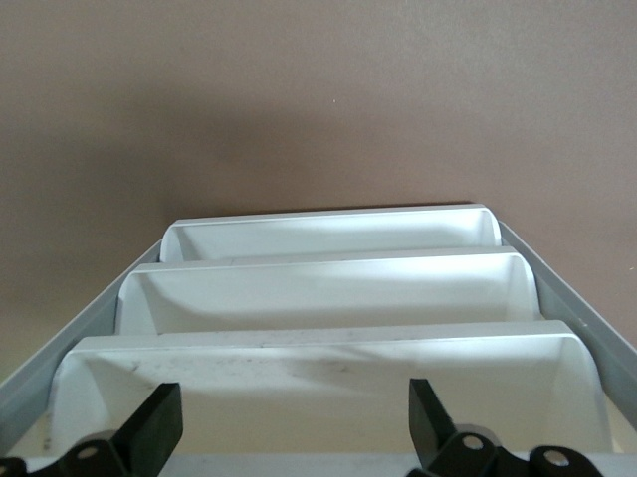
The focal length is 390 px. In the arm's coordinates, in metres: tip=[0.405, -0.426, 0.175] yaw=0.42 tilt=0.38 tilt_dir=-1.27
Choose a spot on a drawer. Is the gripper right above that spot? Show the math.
Drawer: at (318, 382)
Spot straight below the gripper: (297, 388)
Offset right in the image ≈ 0.008 m
Offset up in the image ≈ -0.018 m
Image right, in the arm's axes = (cos(yaw), sin(yaw)) = (cos(0.42), sin(0.42)) = (0.913, 0.408)
Image up, in the arm's axes = (-sin(yaw), cos(yaw)) = (-0.408, 0.913)
Move = offset right · image right + offset up · image up = 0.008 · (0.913, 0.408) + (-0.018) · (-0.408, 0.913) = (0.015, -0.013) m
Goal = tip + move = (0.405, -0.426) + (0.015, -0.013) = (0.420, -0.439) m
Length of the move = √(0.015² + (-0.013)²) = 0.01985 m
Lined up (within 0.02 m)? 0.01985 < 0.02, so yes
